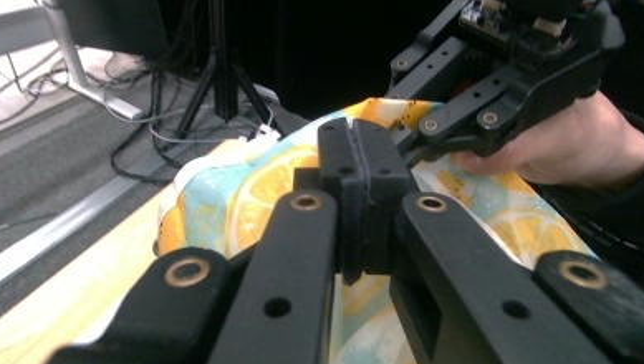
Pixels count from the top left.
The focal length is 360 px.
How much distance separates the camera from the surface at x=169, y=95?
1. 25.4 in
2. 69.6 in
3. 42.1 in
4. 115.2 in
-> 2
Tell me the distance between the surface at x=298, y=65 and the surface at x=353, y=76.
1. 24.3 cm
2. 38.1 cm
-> 1
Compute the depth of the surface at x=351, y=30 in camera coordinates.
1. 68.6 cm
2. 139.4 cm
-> 2
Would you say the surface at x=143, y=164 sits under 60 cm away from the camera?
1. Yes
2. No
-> 2
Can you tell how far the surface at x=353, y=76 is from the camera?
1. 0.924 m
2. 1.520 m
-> 2
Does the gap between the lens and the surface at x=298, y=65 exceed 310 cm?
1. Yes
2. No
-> 2
